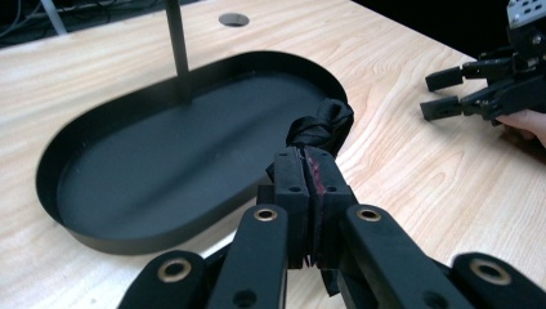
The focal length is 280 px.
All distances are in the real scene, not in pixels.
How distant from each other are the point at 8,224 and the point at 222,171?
6.48 inches

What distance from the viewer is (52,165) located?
0.225 meters

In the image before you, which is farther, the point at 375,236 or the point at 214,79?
the point at 214,79

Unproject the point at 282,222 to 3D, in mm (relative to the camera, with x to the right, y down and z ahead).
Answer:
(2, 17, 69)

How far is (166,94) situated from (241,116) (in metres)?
0.082

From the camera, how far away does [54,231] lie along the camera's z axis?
0.210 m

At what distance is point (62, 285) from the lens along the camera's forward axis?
0.188m

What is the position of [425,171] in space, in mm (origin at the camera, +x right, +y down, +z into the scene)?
(157, 17, 287)

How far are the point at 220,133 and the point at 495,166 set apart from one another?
0.298 meters

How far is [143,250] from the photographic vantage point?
0.200 metres

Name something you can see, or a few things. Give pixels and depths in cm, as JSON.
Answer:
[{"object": "stand post", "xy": [177, 39], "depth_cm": 24.7}]

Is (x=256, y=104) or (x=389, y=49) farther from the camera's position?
(x=389, y=49)

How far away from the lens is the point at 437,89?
37.1cm

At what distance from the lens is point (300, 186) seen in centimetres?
8.5

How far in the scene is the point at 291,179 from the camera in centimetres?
8.9

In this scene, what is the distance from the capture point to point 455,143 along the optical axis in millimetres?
319

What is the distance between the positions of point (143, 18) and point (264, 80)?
0.234 metres

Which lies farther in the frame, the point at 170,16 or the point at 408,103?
the point at 408,103
